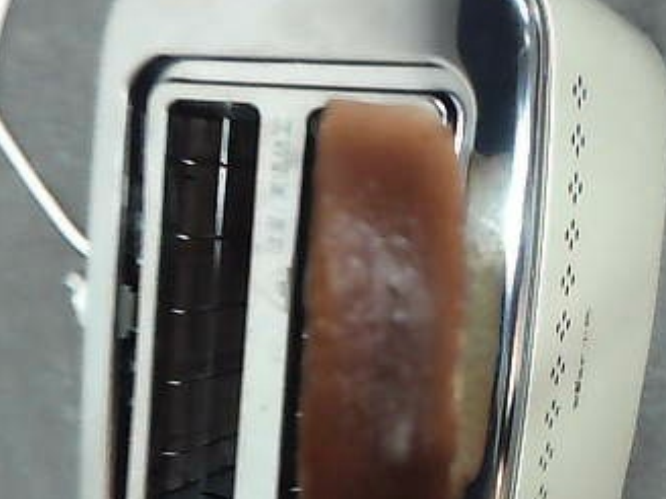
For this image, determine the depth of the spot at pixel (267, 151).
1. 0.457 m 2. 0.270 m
2
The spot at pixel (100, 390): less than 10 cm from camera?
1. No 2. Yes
1
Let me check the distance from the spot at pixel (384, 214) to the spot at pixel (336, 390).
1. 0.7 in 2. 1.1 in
1
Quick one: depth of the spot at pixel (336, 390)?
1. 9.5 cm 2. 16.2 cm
1
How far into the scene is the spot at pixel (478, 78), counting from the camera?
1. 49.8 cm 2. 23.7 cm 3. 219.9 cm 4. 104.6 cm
2
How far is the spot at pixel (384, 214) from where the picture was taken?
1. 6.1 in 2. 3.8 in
2
